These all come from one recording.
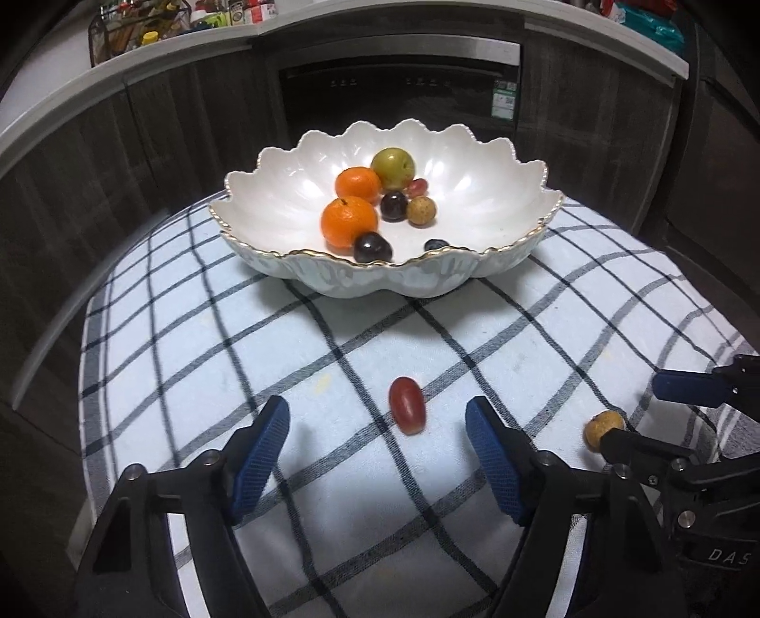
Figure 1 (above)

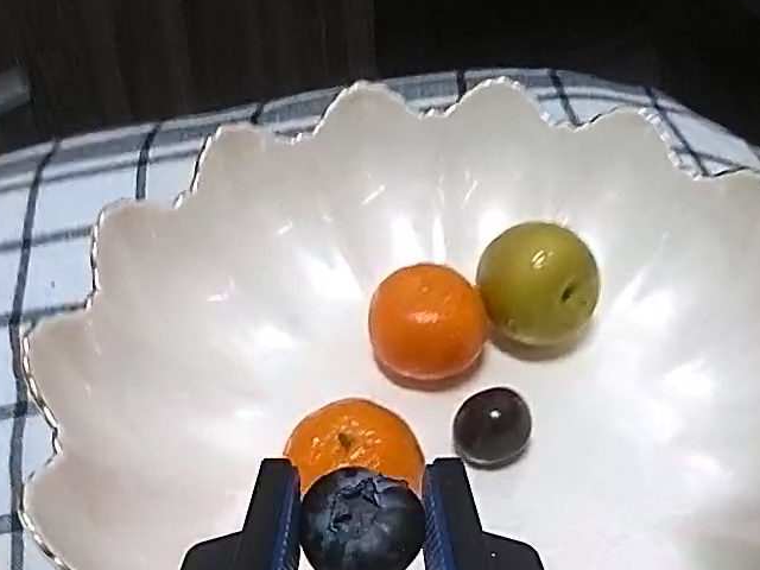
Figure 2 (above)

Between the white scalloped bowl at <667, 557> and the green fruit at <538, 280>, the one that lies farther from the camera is the green fruit.
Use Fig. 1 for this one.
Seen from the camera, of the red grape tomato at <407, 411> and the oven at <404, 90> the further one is the oven.
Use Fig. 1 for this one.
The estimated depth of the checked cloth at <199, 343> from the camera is 0.18 meters.
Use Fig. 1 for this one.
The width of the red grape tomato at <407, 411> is 0.02 meters.
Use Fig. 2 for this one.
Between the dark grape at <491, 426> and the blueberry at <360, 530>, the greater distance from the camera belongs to the dark grape.
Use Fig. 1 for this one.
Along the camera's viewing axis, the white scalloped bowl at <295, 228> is 0.25 meters out.
